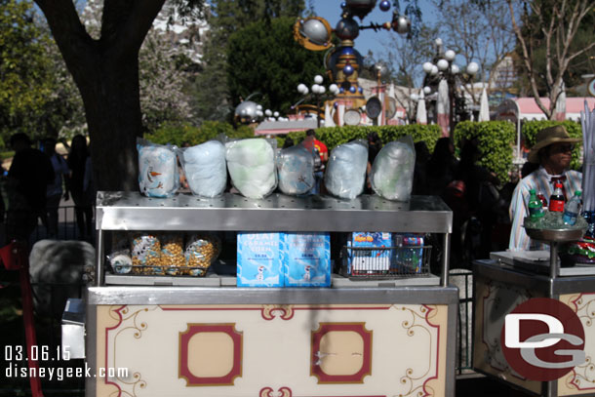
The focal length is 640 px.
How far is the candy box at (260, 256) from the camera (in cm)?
360.5
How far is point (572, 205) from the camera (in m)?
3.773
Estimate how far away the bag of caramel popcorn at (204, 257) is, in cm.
368.4
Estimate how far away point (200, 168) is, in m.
3.771
